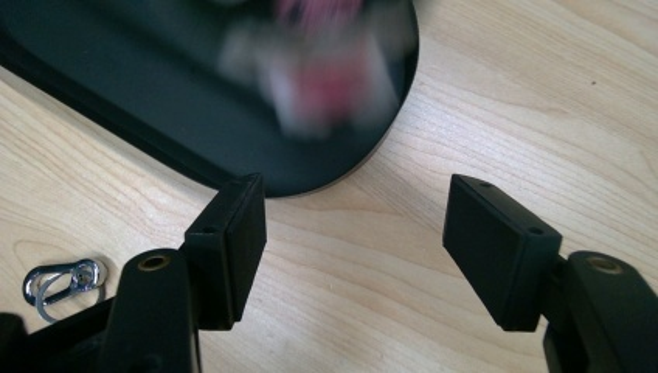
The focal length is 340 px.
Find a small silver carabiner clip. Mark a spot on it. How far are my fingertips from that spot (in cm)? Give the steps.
Where the fingertips would meet: at (355, 206), depth ≈ 11.2 cm
Small silver carabiner clip: at (87, 271), depth ≈ 18.8 cm
Ahead = object depth − fingertip depth = 18.8 − 11.2 = 7.6 cm
Right of the fingertips ≈ -14.4 cm
Down from the fingertips ≈ 4.1 cm
Distance = √(ahead² + right² + down²) = √(7.6² + (-14.4)² + 4.1²) = 16.8 cm
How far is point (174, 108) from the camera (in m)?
0.200
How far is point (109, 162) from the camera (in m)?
0.201
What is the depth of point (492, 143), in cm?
19.0
